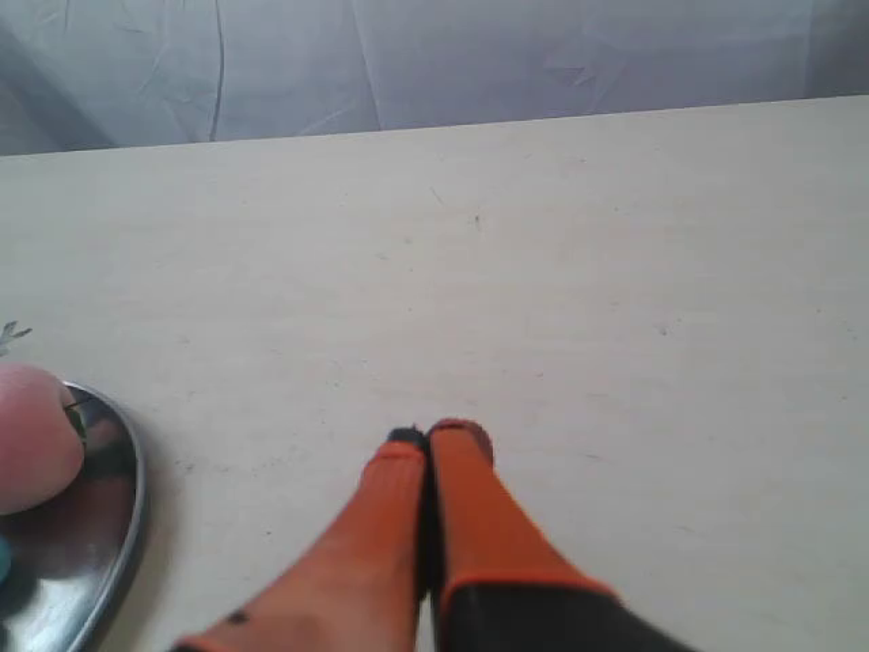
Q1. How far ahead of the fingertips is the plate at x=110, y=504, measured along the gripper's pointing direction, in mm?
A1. around 204 millimetres

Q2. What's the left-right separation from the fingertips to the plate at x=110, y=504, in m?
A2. left 0.171 metres

